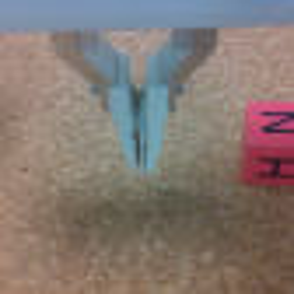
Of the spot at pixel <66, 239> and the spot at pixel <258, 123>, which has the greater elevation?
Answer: the spot at pixel <258, 123>
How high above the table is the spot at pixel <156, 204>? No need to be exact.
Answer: around 0 cm
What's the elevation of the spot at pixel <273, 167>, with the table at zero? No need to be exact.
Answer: around 2 cm
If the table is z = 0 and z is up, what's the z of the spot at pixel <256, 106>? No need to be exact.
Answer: around 3 cm
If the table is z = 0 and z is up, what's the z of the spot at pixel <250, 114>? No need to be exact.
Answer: around 3 cm
